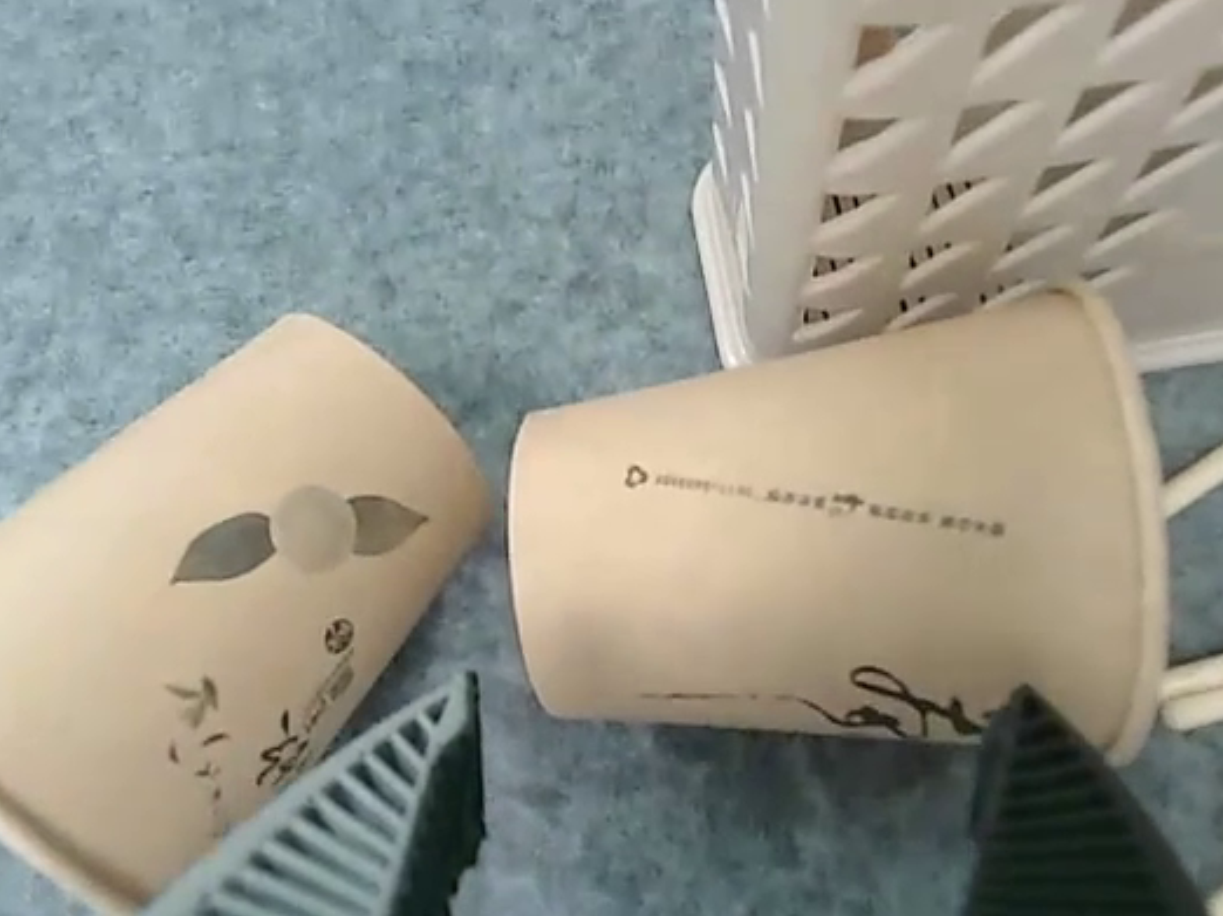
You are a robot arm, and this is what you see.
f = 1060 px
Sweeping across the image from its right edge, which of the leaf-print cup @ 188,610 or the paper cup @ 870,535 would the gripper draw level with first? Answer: the paper cup
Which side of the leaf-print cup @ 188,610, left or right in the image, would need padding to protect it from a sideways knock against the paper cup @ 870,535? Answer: right
